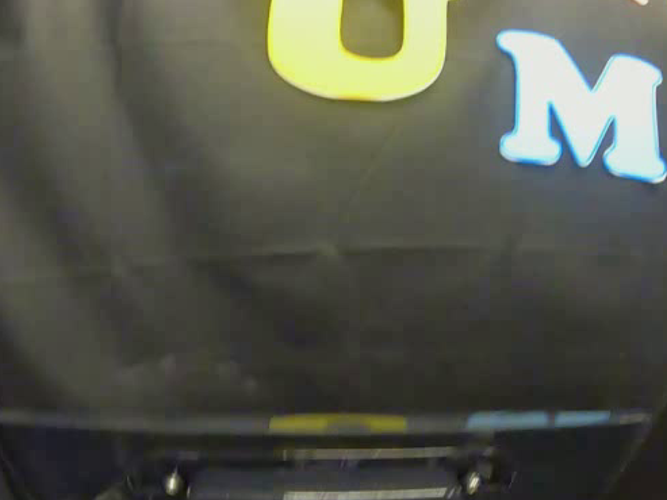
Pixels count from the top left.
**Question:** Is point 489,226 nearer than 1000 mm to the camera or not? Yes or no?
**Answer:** Yes

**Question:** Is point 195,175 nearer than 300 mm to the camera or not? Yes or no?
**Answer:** No

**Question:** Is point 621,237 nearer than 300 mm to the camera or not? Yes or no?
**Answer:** No

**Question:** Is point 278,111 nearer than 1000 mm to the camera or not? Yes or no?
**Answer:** Yes

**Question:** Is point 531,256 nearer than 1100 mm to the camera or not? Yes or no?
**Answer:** Yes

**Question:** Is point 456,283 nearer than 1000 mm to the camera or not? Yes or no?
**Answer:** Yes

